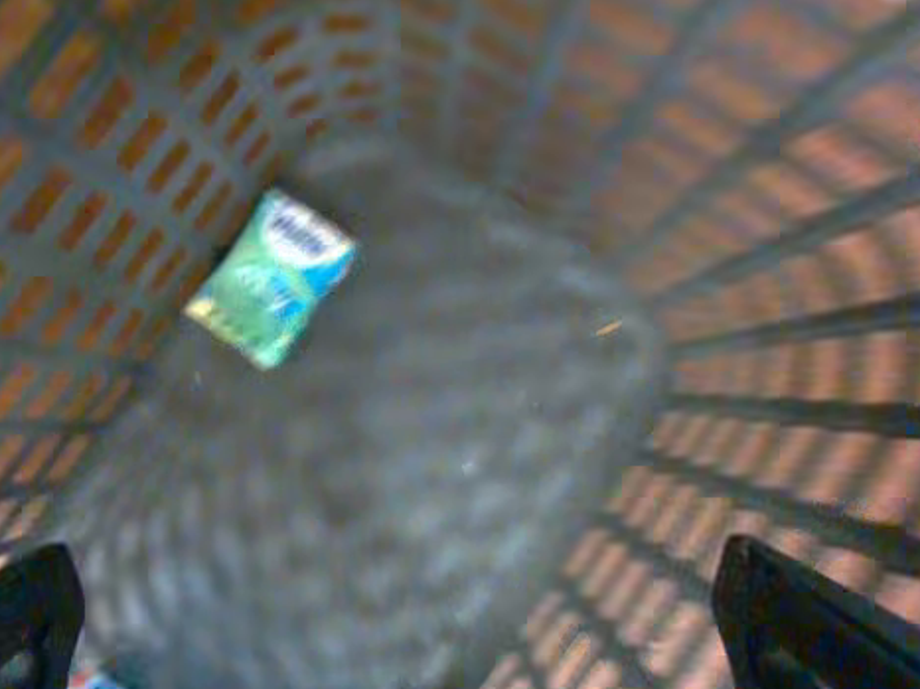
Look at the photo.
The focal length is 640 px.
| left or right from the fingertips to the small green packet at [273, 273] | Left. |
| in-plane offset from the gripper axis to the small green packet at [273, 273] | 2.5 in to the left; 1.2 in down. |
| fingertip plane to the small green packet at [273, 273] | 8.7 in. |
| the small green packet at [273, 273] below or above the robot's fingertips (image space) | Above. |
